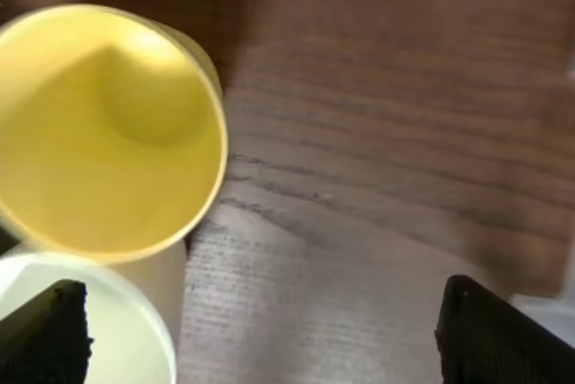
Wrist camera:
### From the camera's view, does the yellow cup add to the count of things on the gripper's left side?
yes

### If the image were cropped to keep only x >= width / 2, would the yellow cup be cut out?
yes

